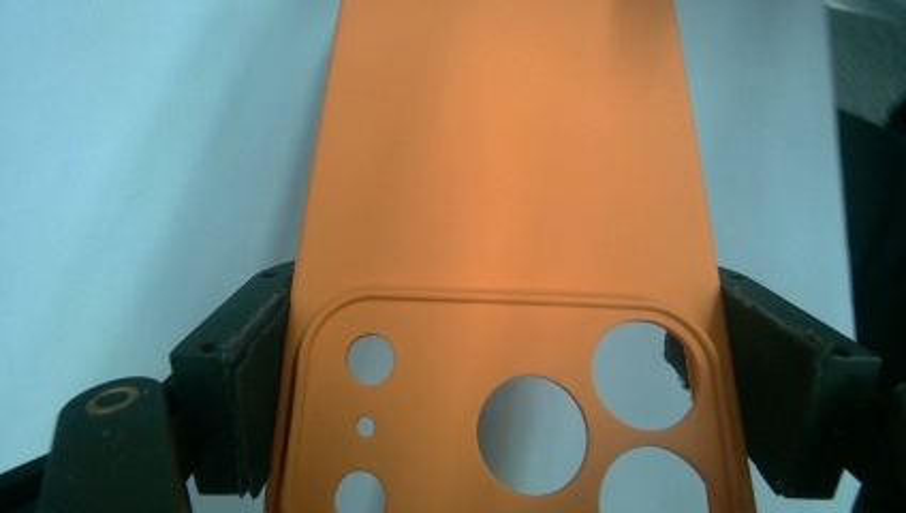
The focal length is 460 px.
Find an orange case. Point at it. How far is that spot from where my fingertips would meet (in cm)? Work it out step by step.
Where the fingertips would meet: at (495, 283), depth ≈ 11.2 cm
Orange case: at (507, 231), depth ≈ 7.5 cm
Forward = object depth - fingertip depth = 7.5 - 11.2 = -3.7 cm
Right of the fingertips ≈ -0.2 cm
Down from the fingertips ≈ -1.1 cm
Distance = √(forward² + right² + down²) = √((-3.7)² + (-0.2)² + (-1.1)²) = 3.9 cm
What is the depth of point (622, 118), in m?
0.083
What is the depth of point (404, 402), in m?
0.067
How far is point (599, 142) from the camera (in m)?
0.081
